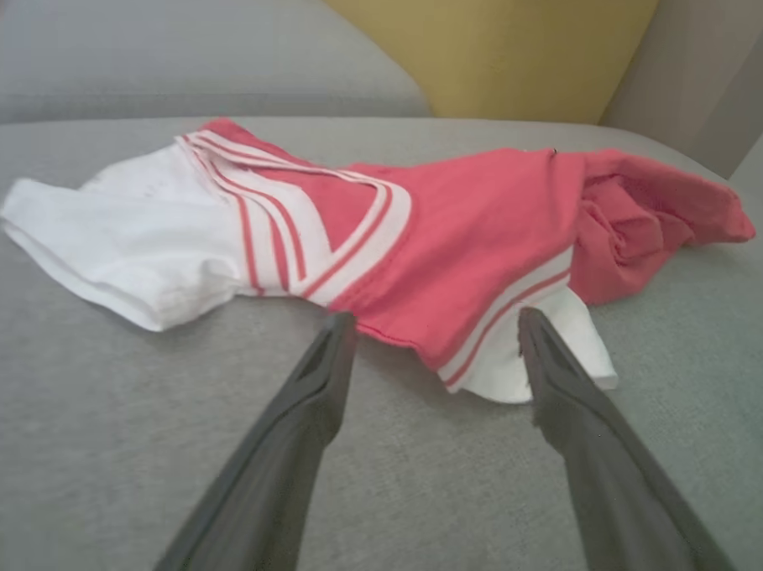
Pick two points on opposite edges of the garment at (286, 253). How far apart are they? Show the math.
Actual size ≈ 35.1 cm
Edges: (6, 232), (644, 282)
Apparent size = √((644 − 6)² + (282 − 232)²) = 640 px
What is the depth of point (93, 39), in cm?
44.5
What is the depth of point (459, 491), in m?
0.16
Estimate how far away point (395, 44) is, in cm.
75.0
